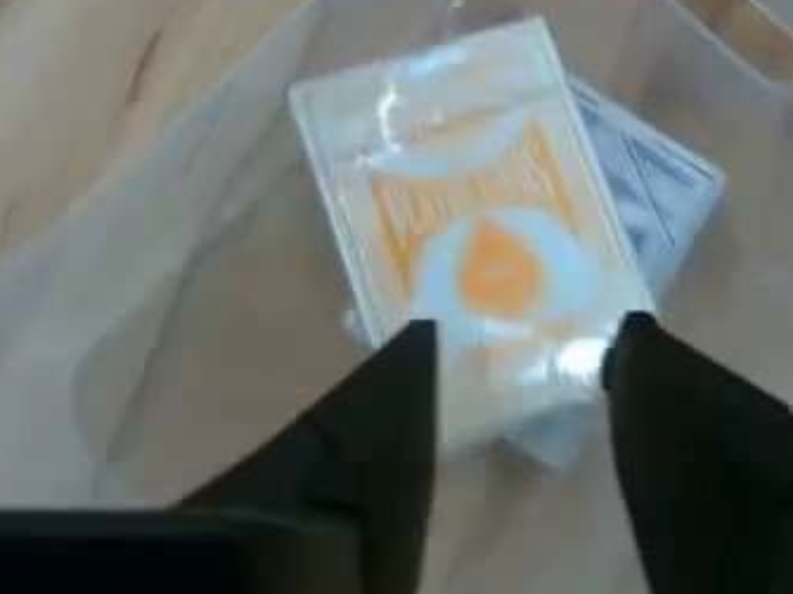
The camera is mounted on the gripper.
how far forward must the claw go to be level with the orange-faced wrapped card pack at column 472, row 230 0.07 meters forward.
